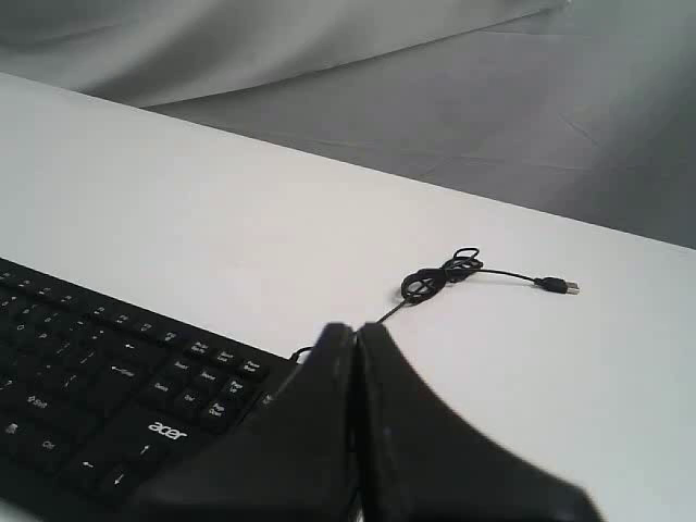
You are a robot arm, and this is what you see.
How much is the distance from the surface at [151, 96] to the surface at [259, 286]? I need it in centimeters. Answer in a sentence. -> The actual distance between the surface at [151, 96] and the surface at [259, 286] is close to 100.7 centimeters.
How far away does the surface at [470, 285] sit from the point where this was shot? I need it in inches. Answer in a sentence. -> The surface at [470, 285] has a depth from the camera of 19.6 inches.
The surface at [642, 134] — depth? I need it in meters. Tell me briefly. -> The surface at [642, 134] sits 0.982 meters from the camera.
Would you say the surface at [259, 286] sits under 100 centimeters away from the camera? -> Yes.
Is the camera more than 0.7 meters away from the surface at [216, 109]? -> Yes.
